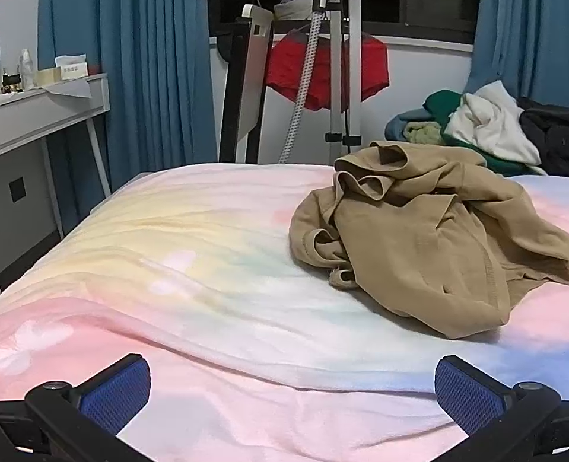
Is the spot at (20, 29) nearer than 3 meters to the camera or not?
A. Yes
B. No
A
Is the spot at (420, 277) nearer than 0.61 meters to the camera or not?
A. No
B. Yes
B
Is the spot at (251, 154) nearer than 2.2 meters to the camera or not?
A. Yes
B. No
A
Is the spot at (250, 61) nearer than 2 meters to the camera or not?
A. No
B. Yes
B
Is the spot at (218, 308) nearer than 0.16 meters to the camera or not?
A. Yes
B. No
B
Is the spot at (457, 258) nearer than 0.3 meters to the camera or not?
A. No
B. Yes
A
